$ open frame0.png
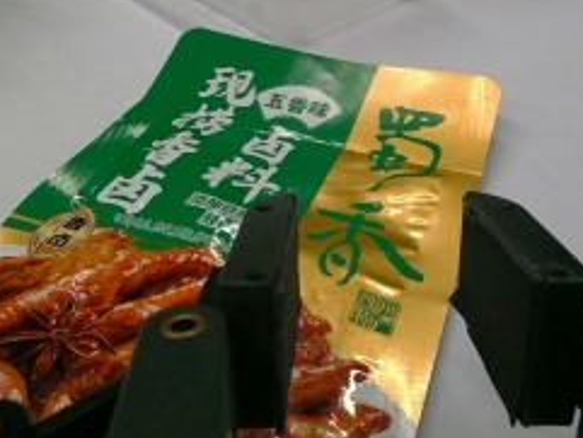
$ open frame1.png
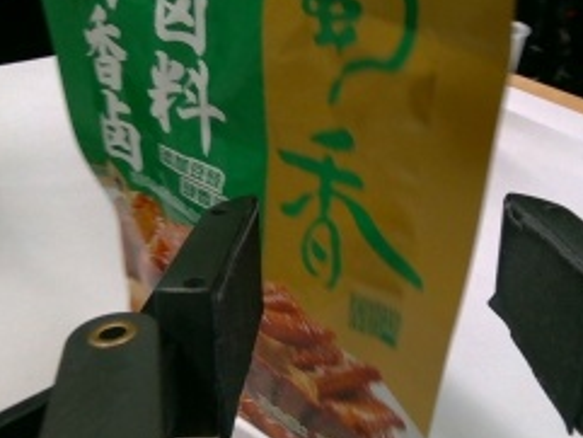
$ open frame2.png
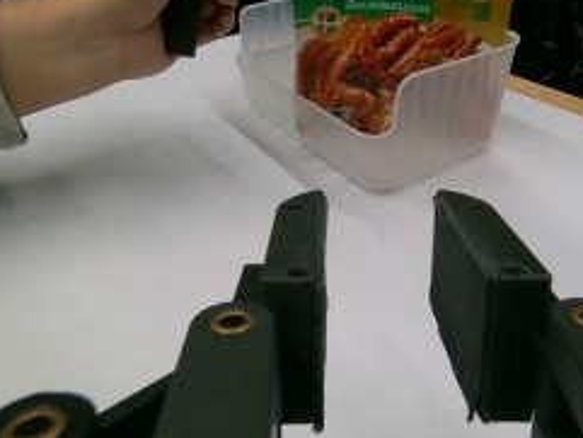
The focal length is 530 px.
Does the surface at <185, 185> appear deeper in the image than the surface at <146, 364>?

yes

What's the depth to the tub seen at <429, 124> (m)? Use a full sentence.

The z-distance from the camera to the tub seen at <429, 124> is 0.356 metres.

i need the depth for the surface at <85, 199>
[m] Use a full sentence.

Along the camera's viewing axis, the surface at <85, 199> is 0.407 metres out.

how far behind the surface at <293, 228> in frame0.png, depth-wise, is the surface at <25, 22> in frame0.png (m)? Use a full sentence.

The additional distance from the camera to the surface at <25, 22> in frame0.png, beyond the surface at <293, 228> in frame0.png, is 0.249 metres.

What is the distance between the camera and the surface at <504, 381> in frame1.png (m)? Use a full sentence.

The surface at <504, 381> in frame1.png lies at roughly 0.237 metres from the camera.

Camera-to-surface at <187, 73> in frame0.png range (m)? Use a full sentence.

Looking through the camera, the surface at <187, 73> in frame0.png is about 0.262 metres away.

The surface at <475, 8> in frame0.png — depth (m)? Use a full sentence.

The range from the camera to the surface at <475, 8> in frame0.png is 0.322 metres.

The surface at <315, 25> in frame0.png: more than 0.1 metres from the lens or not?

yes

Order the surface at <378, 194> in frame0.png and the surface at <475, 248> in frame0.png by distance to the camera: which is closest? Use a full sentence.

Out of the surface at <378, 194> in frame0.png and the surface at <475, 248> in frame0.png, closest to the camera is the surface at <475, 248> in frame0.png.

